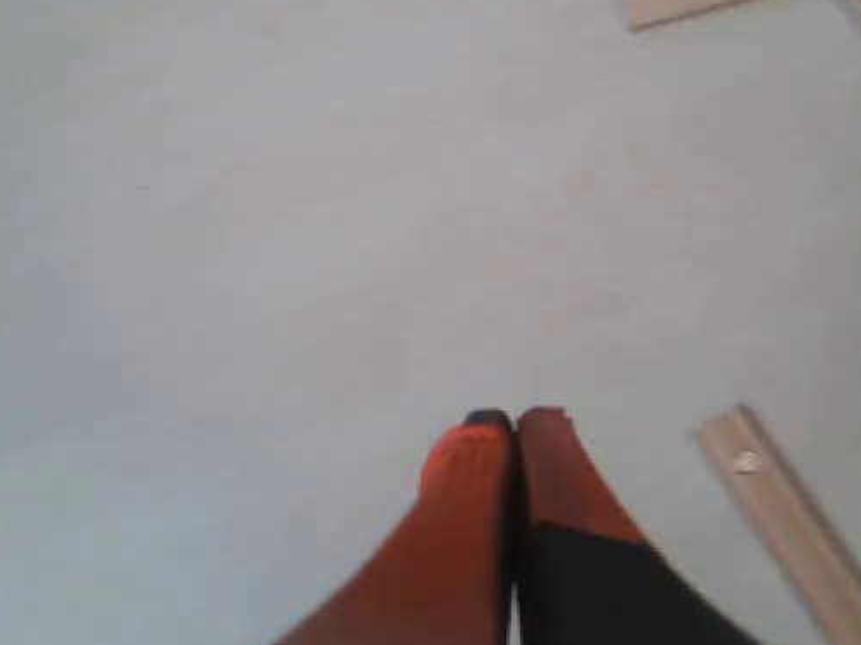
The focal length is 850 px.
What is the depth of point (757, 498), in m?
0.30
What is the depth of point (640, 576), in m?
0.08
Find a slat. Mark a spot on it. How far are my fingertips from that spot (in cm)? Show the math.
Where the fingertips would meet: at (521, 471), depth ≈ 12.0 cm
Slat: at (856, 621), depth ≈ 28.5 cm
Ahead = object depth - fingertip depth = 28.5 - 12.0 = 16.5 cm
Right of the fingertips ≈ 11.3 cm
Down from the fingertips ≈ 9.3 cm
Distance = √(ahead² + right² + down²) = √(16.5² + 11.3² + 9.3²) = 22.1 cm
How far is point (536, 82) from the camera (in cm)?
35.6
